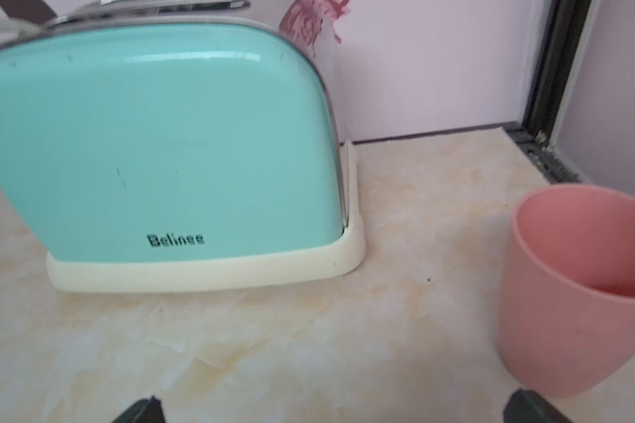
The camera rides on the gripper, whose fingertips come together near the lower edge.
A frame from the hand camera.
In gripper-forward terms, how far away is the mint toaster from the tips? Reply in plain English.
Measured along the approach axis, the fingertips are short of the mint toaster by 165 mm.
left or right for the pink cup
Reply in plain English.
To reach the pink cup, the hand has to go right.
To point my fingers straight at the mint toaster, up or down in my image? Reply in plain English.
Judging by the wrist camera, the tool tip reaches alignment with the mint toaster by moving up.
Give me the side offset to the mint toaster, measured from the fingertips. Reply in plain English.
The side offset from the fingertips to the mint toaster works out to 120 mm to the left.
